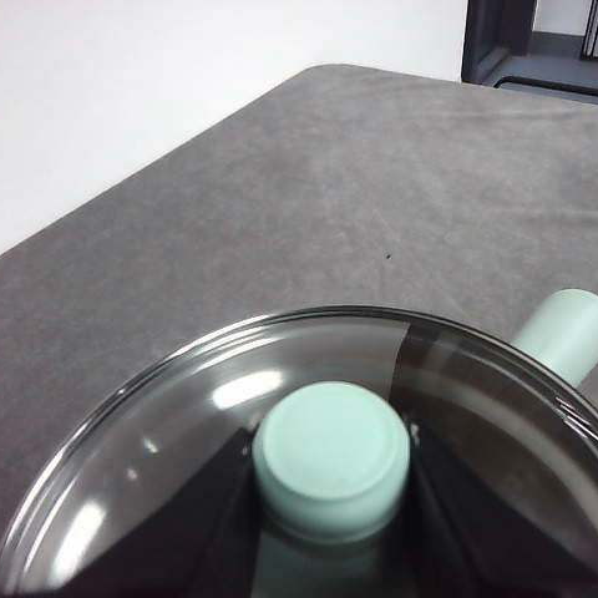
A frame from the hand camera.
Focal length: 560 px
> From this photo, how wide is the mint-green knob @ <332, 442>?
1.1 inches
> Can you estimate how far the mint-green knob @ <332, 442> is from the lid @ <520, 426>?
3.5 inches
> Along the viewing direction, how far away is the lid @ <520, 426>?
6.9 inches
